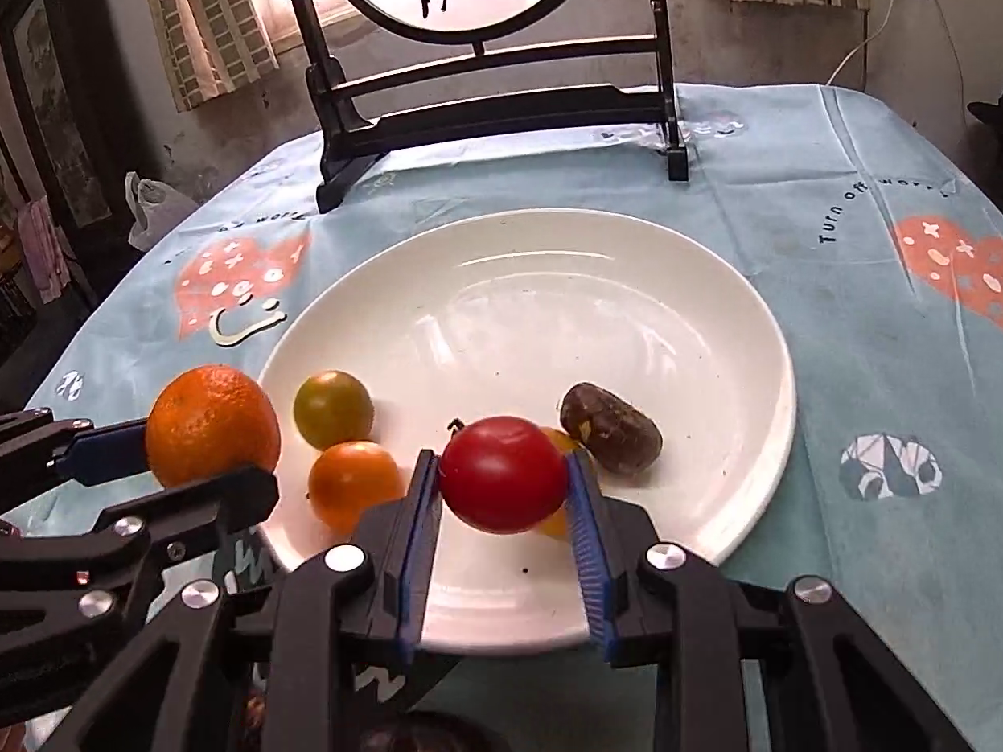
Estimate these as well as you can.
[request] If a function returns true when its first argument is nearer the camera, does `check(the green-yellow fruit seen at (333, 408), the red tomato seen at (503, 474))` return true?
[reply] no
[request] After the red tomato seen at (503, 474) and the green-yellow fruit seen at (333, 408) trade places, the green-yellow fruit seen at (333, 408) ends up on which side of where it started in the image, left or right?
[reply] right
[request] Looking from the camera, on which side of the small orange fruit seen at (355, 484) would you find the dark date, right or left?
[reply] right
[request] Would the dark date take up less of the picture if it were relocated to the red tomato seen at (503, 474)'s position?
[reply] no
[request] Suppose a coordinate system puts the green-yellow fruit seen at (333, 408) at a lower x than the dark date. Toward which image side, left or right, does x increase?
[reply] right
